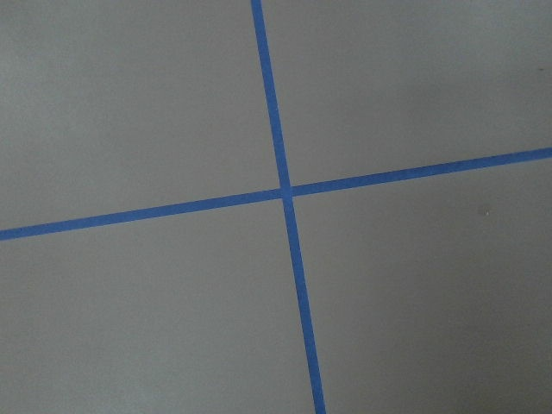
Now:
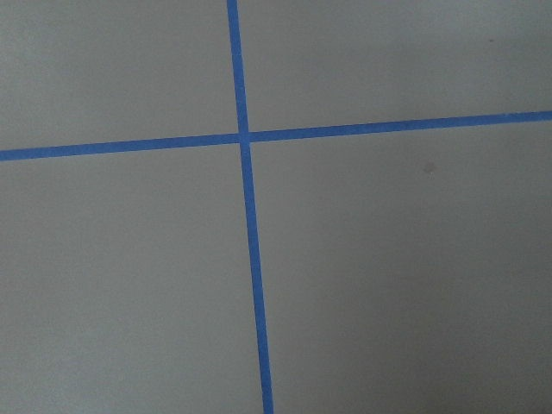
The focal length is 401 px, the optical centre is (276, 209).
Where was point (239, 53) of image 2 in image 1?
[276, 108]
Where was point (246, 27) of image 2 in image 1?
[281, 81]
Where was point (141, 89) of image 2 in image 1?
[182, 152]
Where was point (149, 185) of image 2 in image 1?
[195, 247]
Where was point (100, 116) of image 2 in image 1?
[144, 182]
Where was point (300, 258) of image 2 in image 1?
[353, 313]
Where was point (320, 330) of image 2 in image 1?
[379, 388]
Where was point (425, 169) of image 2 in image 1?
[480, 211]
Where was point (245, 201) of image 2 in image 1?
[291, 257]
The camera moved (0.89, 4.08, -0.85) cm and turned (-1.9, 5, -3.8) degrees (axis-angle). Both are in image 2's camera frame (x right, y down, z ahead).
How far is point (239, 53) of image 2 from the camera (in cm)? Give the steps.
Match in image 1: (276, 108)
Lens distortion: small
With the camera's turn undone = (276, 108) rotated by (1.9, -5, 3.8) degrees = (248, 92)
Shift in y = 92 - 53 = 39 px
Pixels from centre = 92 - 209 = -117 px
Depth = (focal length · move down - pixels from centre · move ahead) / shift = (401 · 4.08 - (-117) · (-0.85)) / 39 = (1636.08 - 99.45) / 39 = 1536.63 / 39 = 39.4 cm
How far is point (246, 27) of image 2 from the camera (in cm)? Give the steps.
Match in image 1: (281, 81)
Lens distortion: small
With the camera's turn undone = (281, 81) rotated by (1.9, -5, 3.8) degrees = (255, 65)
Shift in y = 65 - 27 = 38 px
Pixels from centre = 65 - 209 = -144 px
Depth = (focal length · move down - pixels from centre · move ahead) / shift = (401 · 4.08 - (-144) · (-0.85)) / 38 = (1636.08 - 122.4) / 38 = 1513.68 / 38 = 39.8 cm
